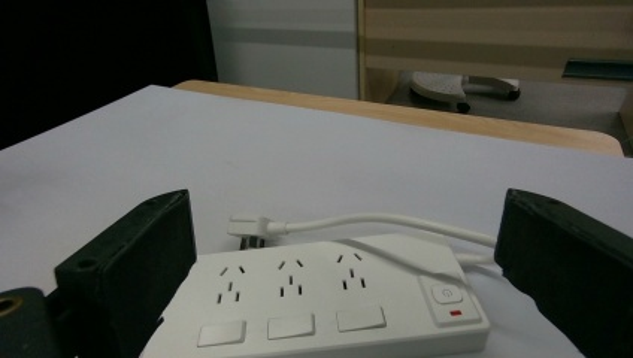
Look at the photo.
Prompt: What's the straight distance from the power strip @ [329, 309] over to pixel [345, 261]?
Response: 4.0 centimeters

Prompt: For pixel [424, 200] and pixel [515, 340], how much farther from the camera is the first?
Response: 11.3 centimeters

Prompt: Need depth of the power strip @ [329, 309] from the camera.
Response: 21.0 centimeters

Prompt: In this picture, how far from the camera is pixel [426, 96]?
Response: 180.5 centimeters

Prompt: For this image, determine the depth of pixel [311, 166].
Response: 38.6 centimeters

